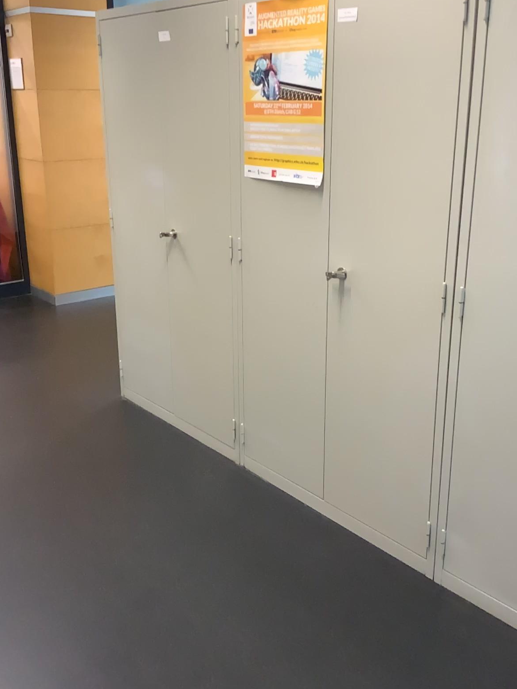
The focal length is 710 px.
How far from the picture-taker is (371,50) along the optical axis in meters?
2.06

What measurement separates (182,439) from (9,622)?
1.25 metres

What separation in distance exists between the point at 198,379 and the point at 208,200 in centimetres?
82

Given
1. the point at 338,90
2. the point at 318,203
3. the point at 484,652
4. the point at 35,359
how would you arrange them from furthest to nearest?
the point at 35,359 > the point at 318,203 > the point at 338,90 > the point at 484,652

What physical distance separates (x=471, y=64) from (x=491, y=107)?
129mm

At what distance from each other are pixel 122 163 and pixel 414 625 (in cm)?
232

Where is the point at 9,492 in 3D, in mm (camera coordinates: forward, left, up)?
(2882, 999, -592)

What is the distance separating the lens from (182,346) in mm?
3255

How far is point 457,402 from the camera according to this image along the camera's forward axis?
214 cm

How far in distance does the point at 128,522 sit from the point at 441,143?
1735 mm

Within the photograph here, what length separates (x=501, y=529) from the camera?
212cm

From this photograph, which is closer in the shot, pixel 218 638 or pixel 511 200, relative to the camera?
pixel 511 200

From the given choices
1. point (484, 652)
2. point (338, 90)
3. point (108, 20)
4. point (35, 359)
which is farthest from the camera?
point (35, 359)

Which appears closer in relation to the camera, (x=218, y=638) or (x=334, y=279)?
(x=218, y=638)

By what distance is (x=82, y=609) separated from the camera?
7.34 feet

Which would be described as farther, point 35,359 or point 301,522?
point 35,359

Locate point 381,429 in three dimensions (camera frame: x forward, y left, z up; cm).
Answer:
(240, -41, -28)

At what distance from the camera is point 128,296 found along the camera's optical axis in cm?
354

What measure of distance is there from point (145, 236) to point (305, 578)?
5.64 feet

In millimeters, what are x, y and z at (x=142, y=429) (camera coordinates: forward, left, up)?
(3395, 552, -402)

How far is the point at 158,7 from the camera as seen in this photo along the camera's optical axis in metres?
2.81

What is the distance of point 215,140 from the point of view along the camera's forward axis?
273 centimetres

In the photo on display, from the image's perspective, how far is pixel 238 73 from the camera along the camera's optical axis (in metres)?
2.55
